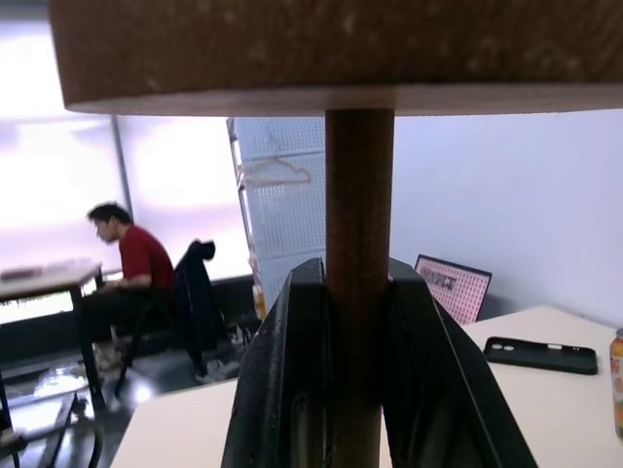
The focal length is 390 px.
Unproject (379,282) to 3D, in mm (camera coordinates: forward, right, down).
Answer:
(74, 14, 9)

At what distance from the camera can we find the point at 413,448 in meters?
0.062

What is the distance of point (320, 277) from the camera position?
0.260ft

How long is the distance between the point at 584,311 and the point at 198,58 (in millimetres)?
833

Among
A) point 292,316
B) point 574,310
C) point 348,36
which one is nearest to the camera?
point 348,36

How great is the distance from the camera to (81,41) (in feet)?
0.176

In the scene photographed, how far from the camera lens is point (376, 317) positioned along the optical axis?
0.245ft

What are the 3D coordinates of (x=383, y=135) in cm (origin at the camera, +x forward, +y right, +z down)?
(6.8, 1.4, -1.8)

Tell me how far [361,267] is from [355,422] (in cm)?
3.3

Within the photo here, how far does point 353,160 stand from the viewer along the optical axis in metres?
0.069

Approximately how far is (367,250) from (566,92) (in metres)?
0.039

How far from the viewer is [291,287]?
7.5 cm

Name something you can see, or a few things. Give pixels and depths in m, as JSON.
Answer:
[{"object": "rod", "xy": [358, 292], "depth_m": 0.074}]

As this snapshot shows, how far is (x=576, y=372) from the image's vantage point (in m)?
0.507

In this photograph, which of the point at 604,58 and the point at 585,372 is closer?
the point at 604,58

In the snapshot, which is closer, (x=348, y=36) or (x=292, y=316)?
(x=348, y=36)

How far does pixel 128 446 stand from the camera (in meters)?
0.485
